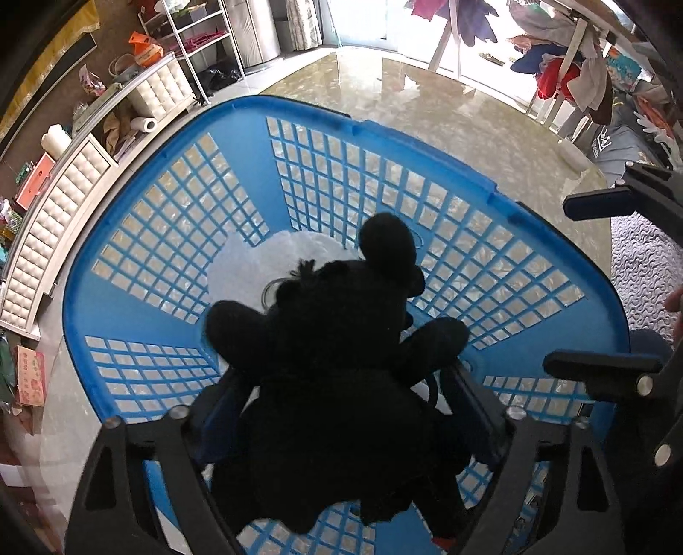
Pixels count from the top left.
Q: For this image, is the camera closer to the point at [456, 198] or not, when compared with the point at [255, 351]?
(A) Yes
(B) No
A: (B) No
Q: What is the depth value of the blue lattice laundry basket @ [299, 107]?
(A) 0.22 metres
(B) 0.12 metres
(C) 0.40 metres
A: (B) 0.12 metres
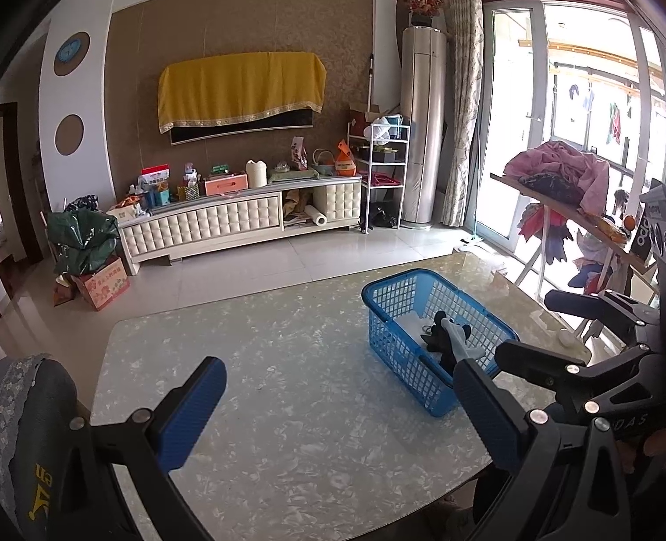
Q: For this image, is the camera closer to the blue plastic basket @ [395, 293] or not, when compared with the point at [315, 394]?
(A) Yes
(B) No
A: (B) No
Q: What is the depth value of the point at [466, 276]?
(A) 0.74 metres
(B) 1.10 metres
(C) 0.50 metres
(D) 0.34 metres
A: (A) 0.74 metres
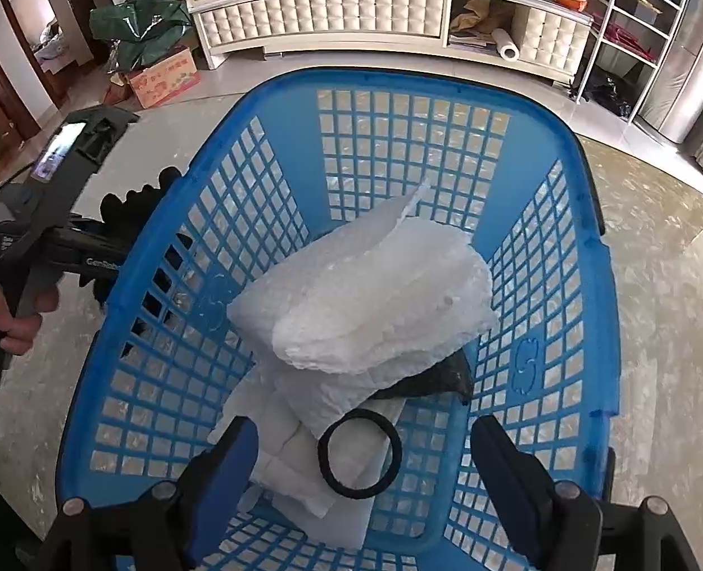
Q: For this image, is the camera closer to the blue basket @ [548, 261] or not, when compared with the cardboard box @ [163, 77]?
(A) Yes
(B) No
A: (A) Yes
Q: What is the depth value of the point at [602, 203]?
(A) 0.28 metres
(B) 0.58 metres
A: (A) 0.28 metres
